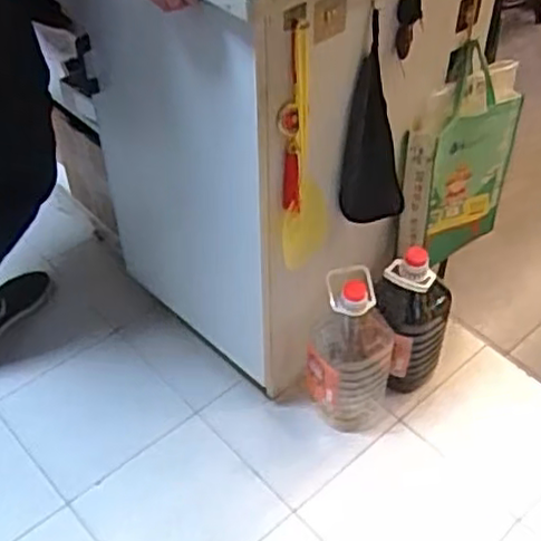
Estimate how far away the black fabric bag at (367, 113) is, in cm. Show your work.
Opposite edges: (372, 8), (399, 213)
Actual size ≈ 34.3 cm
Size in pixels = √((399 − 372)² + (213 − 8)²) = 207 px
Focal length ≈ 750 px
Distance = focal length × actual size / size in pixels = 750 × 34.3 / 207 = 124.3 cm
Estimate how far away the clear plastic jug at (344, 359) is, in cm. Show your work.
Opposite edges: (364, 265), (341, 431)
Actual size ≈ 32.0 cm
Size in pixels = √((364 − 341)² + (431 − 265)²) = 168 px
Distance = focal length × actual size / size in pixels = 750 × 32.0 / 168 = 142.9 cm
